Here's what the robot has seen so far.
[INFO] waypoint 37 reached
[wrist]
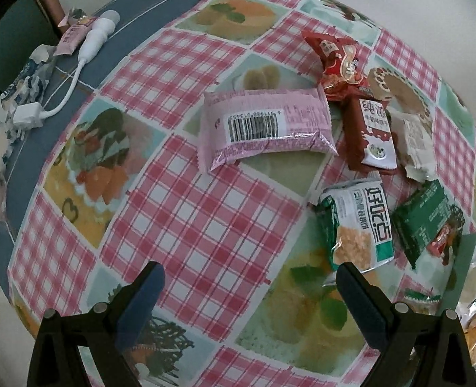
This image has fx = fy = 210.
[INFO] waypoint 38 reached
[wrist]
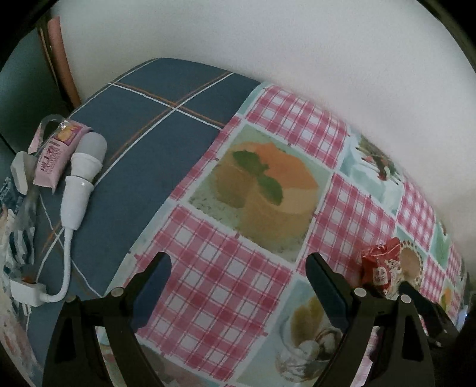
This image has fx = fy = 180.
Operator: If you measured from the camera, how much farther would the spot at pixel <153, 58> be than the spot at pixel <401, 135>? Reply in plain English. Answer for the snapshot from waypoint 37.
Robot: Around 3.3 centimeters, I think.
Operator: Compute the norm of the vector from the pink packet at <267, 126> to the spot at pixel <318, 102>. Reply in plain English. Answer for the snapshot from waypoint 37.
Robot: Around 5.0 centimeters.
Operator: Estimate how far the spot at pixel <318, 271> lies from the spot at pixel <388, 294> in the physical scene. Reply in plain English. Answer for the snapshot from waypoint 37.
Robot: My estimate is 8.1 centimeters.
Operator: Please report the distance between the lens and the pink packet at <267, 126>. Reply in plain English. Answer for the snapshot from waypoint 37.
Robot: Roughly 12.8 centimeters from the viewpoint.
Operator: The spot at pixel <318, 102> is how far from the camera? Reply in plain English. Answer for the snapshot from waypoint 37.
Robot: Around 13.8 centimeters.
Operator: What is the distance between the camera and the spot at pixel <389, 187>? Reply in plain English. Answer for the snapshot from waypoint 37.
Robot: 15.6 centimeters.
